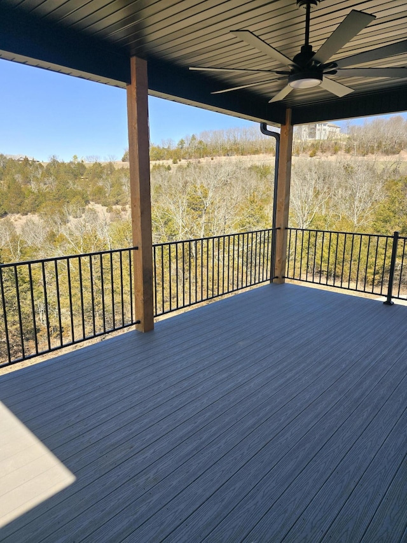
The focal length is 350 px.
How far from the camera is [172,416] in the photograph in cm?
229

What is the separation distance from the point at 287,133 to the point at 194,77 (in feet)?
6.76

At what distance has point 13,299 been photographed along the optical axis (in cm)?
1453

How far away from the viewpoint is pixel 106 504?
1618 mm

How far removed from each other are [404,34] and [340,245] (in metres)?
13.2

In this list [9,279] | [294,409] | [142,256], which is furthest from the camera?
[9,279]

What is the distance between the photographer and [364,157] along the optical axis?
18484 millimetres

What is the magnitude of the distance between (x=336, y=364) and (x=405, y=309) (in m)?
2.17

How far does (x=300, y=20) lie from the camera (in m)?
2.57

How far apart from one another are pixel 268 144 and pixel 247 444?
20.3 meters

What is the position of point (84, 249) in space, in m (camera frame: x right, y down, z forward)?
(-6.00, -1.09, 17.70)

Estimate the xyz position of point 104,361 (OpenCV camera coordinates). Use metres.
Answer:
(-0.87, 0.80, 3.09)

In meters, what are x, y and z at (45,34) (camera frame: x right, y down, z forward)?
(-1.22, -1.83, 2.71)

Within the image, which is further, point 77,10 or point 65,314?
point 65,314

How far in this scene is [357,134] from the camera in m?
19.0

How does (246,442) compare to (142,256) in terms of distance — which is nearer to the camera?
(246,442)

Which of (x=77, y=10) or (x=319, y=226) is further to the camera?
(x=319, y=226)

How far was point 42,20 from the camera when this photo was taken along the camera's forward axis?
2.63 metres

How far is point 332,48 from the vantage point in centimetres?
212

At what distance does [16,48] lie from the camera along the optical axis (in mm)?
2588

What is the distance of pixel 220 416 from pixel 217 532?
829 millimetres

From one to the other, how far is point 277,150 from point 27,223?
14709 millimetres

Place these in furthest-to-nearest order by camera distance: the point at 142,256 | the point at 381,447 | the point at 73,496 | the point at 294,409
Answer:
1. the point at 142,256
2. the point at 294,409
3. the point at 381,447
4. the point at 73,496
